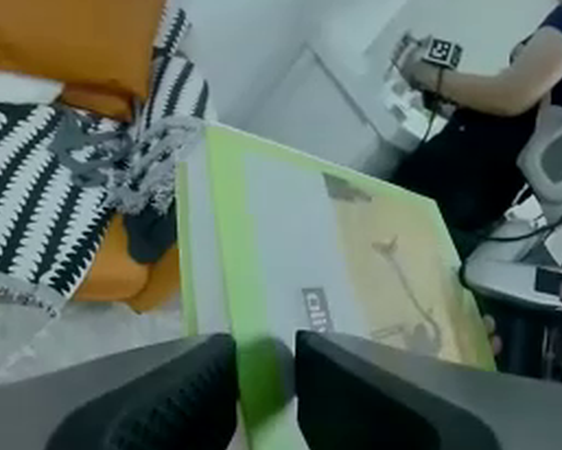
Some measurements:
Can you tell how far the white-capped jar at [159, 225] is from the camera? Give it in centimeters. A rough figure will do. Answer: Can't see any white-capped jar
Between the point at [259, 195] and the point at [112, 162], which is at greater depth? Answer: point at [112, 162]
How far from the camera would you say the book at [313, 243] is? Give it in centimeters. A rough figure will do. Answer: 14
